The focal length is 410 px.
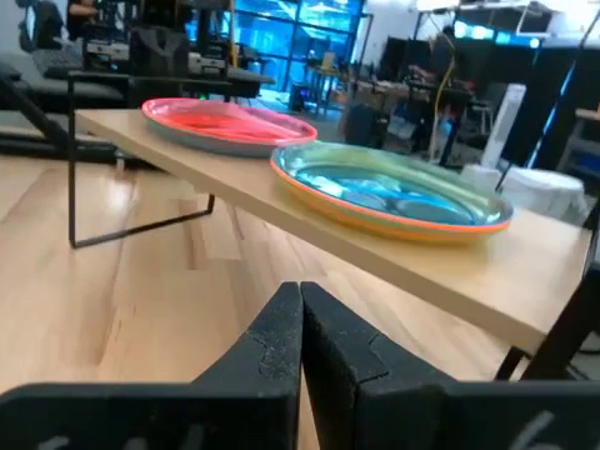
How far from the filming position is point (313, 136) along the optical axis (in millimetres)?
351

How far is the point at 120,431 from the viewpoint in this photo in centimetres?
3.4

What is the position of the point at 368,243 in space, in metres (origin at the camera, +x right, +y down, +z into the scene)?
(0.035, 0.009, 0.216)

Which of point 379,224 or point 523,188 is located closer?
point 379,224

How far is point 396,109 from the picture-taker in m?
4.581

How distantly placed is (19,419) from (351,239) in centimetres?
19.1

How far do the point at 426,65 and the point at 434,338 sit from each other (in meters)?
4.464

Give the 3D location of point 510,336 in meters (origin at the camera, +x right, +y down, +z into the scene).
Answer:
(0.089, 0.048, 0.180)

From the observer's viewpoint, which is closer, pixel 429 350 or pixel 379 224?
pixel 379 224

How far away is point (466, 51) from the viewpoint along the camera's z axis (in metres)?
4.158

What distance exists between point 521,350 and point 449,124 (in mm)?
4622

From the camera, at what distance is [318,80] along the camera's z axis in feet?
14.216

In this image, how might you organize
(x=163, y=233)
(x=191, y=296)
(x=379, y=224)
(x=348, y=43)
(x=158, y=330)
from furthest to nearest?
(x=348, y=43) → (x=163, y=233) → (x=191, y=296) → (x=158, y=330) → (x=379, y=224)

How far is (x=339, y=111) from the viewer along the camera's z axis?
473.7cm

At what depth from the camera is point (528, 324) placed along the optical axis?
0.175m

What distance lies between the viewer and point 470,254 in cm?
23.3

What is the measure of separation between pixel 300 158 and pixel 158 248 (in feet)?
0.765

